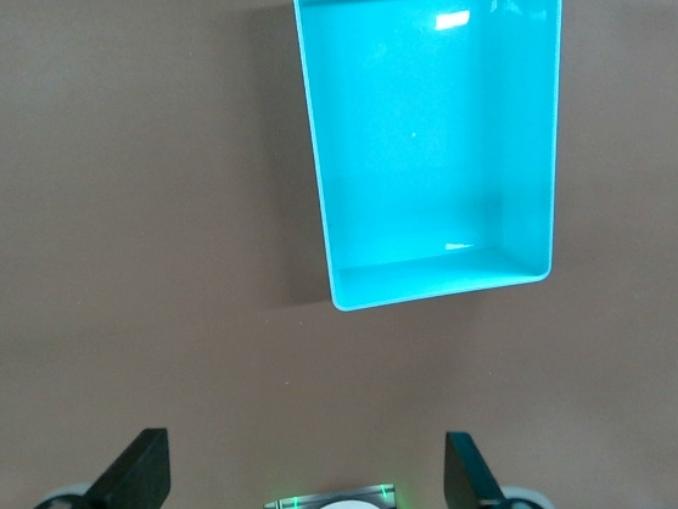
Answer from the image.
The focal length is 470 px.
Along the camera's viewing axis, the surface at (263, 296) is 58.5 centimetres out.
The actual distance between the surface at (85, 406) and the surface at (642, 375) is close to 78.8 centimetres.
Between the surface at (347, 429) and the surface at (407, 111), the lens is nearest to the surface at (407, 111).
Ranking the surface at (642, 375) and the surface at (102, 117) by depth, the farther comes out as the surface at (642, 375).
